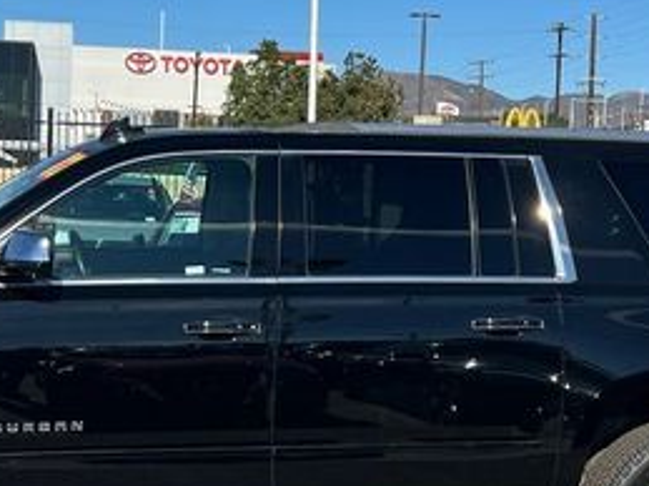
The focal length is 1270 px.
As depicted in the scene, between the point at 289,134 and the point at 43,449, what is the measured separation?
147cm

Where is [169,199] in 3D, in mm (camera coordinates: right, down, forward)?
(-576, -162, 4667)

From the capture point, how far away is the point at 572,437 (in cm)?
467

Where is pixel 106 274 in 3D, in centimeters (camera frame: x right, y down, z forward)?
(-77, 11, 446)

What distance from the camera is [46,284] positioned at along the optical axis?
4358 millimetres

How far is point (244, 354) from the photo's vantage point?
14.4 ft

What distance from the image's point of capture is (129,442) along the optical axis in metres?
4.34

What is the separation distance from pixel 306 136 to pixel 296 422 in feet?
3.56

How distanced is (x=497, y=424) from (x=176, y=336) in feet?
3.94

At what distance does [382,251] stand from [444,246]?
24 cm

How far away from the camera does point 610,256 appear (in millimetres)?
4788

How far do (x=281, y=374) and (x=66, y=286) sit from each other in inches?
31.9

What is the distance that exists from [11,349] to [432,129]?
1.86 metres

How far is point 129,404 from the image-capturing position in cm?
433

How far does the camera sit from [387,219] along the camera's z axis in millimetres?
4682

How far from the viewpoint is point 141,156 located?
4.59 m

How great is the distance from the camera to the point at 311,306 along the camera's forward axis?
4486 mm

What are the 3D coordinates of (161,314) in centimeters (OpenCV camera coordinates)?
(-57, 25, 438)
